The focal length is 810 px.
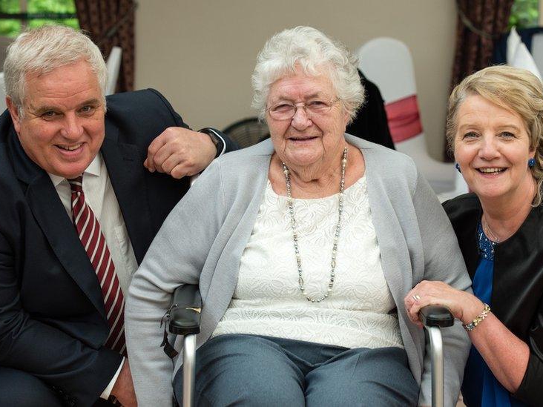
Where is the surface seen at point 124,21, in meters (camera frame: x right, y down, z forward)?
(-1.06, -1.31, 5.87)

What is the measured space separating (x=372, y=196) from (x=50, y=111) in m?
0.76

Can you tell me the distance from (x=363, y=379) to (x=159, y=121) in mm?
885

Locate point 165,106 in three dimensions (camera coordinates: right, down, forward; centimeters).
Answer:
(-29, -26, 220)

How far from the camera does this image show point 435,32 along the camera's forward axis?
5.84m

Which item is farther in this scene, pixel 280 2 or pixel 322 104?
pixel 280 2

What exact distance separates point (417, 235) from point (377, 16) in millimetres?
4243

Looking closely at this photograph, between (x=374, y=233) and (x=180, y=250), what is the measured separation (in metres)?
0.45

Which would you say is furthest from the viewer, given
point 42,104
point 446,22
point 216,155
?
point 446,22

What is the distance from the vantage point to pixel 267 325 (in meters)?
1.86

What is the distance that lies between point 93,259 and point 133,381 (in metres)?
0.30

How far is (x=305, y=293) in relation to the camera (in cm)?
187

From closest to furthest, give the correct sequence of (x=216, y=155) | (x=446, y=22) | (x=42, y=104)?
(x=42, y=104) → (x=216, y=155) → (x=446, y=22)

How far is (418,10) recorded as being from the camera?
5833 millimetres

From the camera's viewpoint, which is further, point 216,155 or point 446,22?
point 446,22

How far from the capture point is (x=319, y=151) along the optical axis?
1.89 m

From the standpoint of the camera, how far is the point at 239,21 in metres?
5.92

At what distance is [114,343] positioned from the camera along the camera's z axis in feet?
6.71

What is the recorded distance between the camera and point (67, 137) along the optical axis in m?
1.80

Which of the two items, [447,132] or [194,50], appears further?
[194,50]

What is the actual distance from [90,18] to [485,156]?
4658mm

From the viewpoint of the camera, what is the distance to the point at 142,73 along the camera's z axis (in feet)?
19.8

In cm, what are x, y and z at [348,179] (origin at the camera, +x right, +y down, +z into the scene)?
(19, -6, 197)
